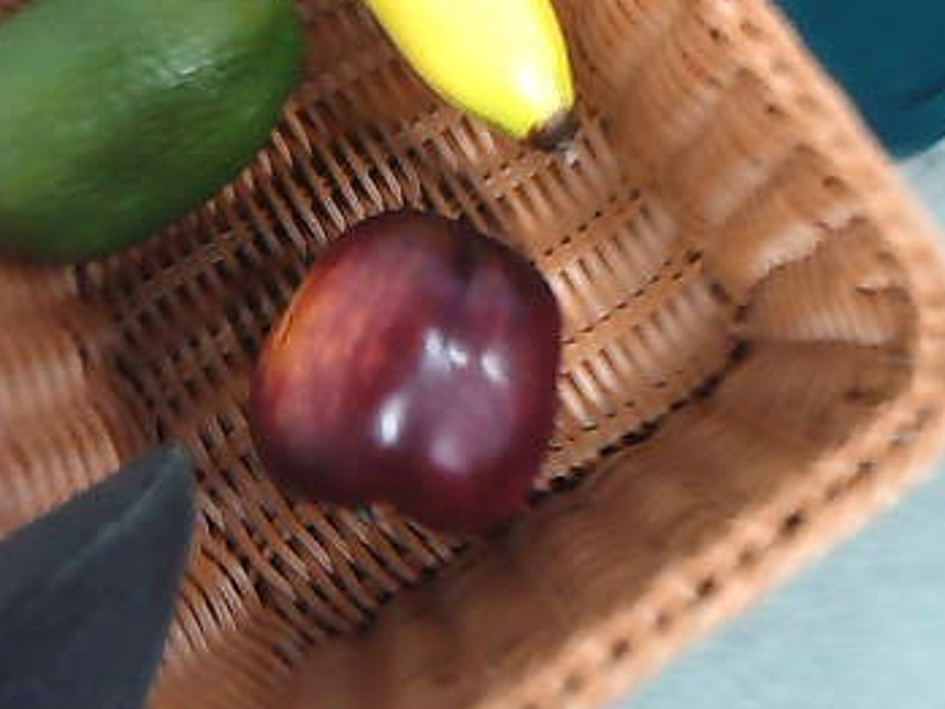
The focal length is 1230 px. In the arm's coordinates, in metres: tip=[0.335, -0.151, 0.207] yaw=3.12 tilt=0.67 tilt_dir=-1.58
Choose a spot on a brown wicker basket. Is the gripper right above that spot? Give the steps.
Brown wicker basket: at (764, 304)
Going straight down, the gripper lands at: (608, 523)
Gap right in the image ≈ 0.037 m
Gap up in the image ≈ 0.050 m
Image right, in the arm's axes = (cos(yaw), sin(yaw)) = (cos(3.12), sin(3.12)) = (-1.000, 0.022)
Image up, in the arm's axes = (-sin(yaw), cos(yaw)) = (-0.022, -1.000)
Move = gap right × image right + gap up × image up = 0.037 × (-1.000, 0.022) + 0.050 × (-0.022, -1.000) = (-0.038, -0.049) m
Goal = tip + move = (0.335, -0.151) + (-0.038, -0.049) = (0.297, -0.200) m
Length of the move = √((-0.038)² + (-0.049)²) = 0.062 m
Lined up (within 0.02 m)? 0.062 ≥ 0.02, so no
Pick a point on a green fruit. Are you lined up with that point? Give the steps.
Green fruit: at (101, 109)
Going straight down, the gripper lands at: (608, 523)
Gap right in the image ≈ -0.104 m
Gap up in the image ≈ 0.082 m
Image right, in the arm's axes = (cos(yaw), sin(yaw)) = (cos(3.12), sin(3.12)) = (-1.000, 0.022)
Image up, in the arm's axes = (-sin(yaw), cos(yaw)) = (-0.022, -1.000)
Move = gap right × image right + gap up × image up = -0.104 × (-1.000, 0.022) + 0.082 × (-0.022, -1.000) = (0.102, -0.084) m
Goal = tip + move = (0.335, -0.151) + (0.102, -0.084) = (0.437, -0.235) m
Length of the move = √(0.102² + (-0.084)²) = 0.132 m
Lined up (within 0.02 m)? 0.132 ≥ 0.02, so no
